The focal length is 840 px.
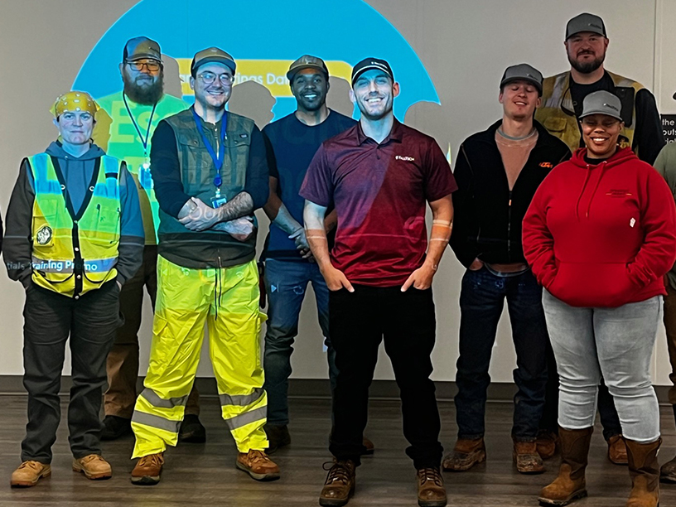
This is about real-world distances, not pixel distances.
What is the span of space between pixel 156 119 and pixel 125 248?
1.03 m

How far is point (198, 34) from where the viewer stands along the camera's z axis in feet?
16.1

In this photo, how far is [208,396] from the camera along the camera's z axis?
519cm

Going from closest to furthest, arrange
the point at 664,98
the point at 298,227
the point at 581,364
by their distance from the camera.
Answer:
the point at 581,364 → the point at 298,227 → the point at 664,98

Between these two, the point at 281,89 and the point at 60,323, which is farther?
the point at 281,89

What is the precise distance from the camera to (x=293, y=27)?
16.1 feet

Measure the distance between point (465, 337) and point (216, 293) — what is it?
43.7 inches

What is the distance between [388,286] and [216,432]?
62.7 inches

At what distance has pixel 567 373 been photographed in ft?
10.6

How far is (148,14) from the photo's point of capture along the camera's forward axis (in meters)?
4.99

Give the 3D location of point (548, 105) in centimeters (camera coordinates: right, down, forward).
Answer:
(99, -69, 392)

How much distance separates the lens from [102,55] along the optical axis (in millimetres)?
5024

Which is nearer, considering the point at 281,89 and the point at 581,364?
the point at 581,364

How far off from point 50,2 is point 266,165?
2.29 m

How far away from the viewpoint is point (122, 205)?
11.8 feet

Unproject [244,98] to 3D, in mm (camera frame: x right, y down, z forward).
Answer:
(-546, -912, 4956)

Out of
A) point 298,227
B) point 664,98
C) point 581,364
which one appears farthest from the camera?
point 664,98

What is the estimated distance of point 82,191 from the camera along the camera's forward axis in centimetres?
353

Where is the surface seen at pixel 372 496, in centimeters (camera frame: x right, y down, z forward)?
(14, 98, 339)

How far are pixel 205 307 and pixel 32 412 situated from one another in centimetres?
87

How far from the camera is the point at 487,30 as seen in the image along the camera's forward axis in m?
4.94

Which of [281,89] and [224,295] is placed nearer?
[224,295]

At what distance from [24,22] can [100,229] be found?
2211 mm
